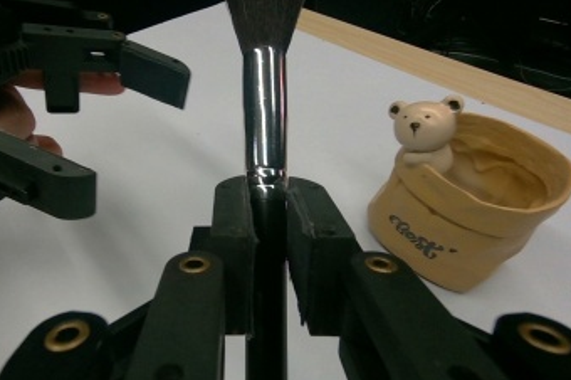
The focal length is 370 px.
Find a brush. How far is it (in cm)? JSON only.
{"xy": [262, 5], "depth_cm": 9.0}
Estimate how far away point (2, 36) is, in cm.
16.5
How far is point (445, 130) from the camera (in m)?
0.17
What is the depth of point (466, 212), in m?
0.17
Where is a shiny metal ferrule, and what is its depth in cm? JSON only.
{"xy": [264, 59], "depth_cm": 8.8}
